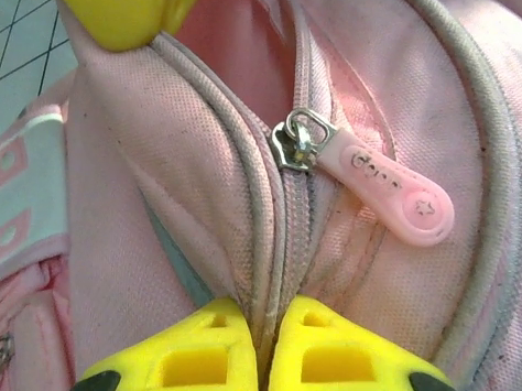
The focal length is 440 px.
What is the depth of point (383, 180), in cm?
9.5
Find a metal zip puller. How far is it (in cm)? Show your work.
Pixel: (416, 209)
Opposite edges: (277, 126), (450, 231)
Size in the image = sqrt((450 - 277)^2 + (231 - 126)^2) = 202 px
Physical size ≈ 4.3 cm
Distance = focal length * physical size / size in the image = 440 * 4.3 / 202 = 9.4 cm
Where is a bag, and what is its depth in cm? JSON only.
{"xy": [411, 40], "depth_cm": 12.2}
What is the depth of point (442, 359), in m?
0.092
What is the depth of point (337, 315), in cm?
8.3
